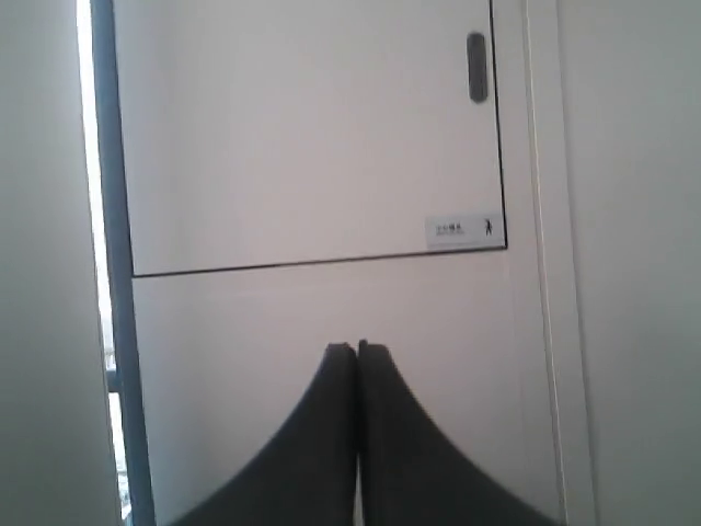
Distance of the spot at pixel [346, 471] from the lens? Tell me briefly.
The spot at pixel [346, 471] sits 7.0 cm from the camera.
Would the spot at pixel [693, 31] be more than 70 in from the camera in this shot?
no
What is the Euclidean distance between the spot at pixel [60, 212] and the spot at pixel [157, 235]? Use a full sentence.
The direct distance between the spot at pixel [60, 212] and the spot at pixel [157, 235] works out to 13.6 cm.
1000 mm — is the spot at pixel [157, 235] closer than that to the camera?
yes
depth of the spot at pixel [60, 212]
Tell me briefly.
The spot at pixel [60, 212] sits 79.7 cm from the camera.
